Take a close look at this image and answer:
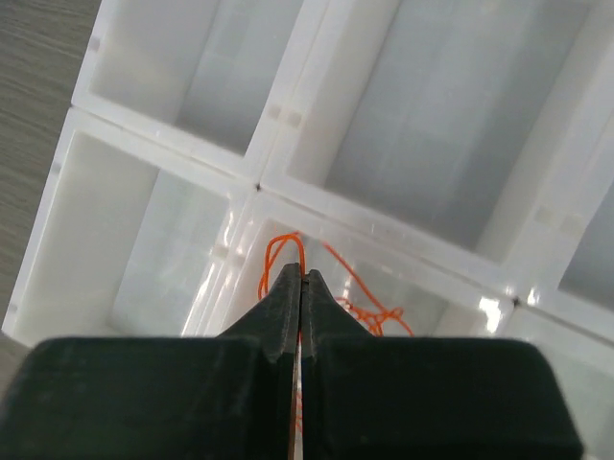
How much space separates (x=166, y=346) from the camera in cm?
3.4

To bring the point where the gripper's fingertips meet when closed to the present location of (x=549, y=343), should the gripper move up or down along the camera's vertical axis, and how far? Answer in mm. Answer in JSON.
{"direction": "down", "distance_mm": 27}

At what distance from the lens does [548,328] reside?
146mm

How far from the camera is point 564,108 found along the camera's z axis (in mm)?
161

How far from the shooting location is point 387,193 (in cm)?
23.4

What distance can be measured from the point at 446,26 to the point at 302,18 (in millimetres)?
102

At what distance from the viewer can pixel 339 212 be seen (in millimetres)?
165

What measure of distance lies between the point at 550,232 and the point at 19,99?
1.289ft

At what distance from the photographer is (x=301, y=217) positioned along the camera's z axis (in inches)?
6.69

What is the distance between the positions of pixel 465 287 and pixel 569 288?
10.1 cm

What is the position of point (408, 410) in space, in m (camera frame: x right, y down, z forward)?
(0.008, 0.015, 0.030)

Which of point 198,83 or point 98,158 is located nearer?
point 98,158

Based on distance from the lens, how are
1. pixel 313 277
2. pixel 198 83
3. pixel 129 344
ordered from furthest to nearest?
pixel 198 83, pixel 313 277, pixel 129 344

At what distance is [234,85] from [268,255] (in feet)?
0.44

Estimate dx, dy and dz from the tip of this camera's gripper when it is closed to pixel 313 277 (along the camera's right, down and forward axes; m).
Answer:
(0.004, -0.002, -0.020)

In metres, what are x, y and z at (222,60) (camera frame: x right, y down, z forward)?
(-0.060, -0.117, 0.260)

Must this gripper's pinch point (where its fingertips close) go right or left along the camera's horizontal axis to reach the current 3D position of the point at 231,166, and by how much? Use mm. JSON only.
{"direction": "left", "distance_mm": 34}

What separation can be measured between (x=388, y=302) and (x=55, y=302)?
211 mm

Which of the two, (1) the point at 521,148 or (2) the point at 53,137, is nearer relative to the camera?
(1) the point at 521,148

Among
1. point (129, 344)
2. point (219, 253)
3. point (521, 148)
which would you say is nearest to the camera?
point (129, 344)

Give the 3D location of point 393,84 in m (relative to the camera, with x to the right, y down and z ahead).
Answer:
(0.052, -0.088, 0.228)

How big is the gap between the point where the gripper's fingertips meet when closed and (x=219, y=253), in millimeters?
52

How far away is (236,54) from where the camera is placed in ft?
0.84

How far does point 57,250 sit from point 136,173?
0.07 m

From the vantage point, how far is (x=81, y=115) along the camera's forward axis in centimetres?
20.1

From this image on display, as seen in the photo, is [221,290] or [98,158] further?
[98,158]

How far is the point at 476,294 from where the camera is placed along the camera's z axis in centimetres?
15.1
